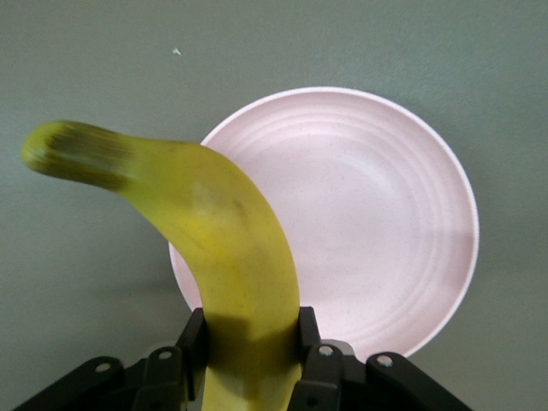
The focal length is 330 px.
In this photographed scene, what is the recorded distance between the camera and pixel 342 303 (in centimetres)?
23.7

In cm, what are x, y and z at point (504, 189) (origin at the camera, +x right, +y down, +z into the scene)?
(15.2, -1.1, 21.9)

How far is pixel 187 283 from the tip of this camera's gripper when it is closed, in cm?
8.3

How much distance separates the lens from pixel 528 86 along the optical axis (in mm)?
205

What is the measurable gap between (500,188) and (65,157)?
0.245 metres

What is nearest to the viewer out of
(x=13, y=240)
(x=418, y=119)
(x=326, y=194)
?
(x=418, y=119)

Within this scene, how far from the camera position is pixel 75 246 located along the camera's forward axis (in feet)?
0.840

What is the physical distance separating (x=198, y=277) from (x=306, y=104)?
128mm

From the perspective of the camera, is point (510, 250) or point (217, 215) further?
point (510, 250)

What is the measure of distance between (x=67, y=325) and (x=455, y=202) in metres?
0.311

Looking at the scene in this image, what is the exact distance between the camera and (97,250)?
0.255 m

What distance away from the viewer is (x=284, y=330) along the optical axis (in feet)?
0.442

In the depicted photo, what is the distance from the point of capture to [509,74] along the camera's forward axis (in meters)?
0.204

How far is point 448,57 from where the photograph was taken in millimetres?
206

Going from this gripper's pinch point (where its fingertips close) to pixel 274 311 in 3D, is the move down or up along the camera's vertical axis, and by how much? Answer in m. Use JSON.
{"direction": "up", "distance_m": 0.018}

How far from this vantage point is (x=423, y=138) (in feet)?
0.659

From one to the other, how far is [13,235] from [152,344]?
140 mm

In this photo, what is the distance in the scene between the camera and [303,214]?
0.226m

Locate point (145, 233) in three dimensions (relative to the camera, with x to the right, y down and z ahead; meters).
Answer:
(-0.098, 0.020, 0.248)

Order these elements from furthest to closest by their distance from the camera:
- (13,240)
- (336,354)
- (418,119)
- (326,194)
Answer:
(13,240), (326,194), (418,119), (336,354)

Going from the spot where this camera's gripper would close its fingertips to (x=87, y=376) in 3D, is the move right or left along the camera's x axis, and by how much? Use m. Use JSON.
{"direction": "left", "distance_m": 0.049}

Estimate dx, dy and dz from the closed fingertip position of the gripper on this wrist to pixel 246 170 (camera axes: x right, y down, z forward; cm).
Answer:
(-0.9, -8.4, 5.7)

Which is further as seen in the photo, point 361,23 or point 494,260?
point 494,260

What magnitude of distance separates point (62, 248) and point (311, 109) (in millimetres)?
218

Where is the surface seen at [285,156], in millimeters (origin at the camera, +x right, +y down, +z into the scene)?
(6, -33, 219)

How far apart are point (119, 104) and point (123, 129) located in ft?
0.058

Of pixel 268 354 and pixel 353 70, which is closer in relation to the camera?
pixel 268 354
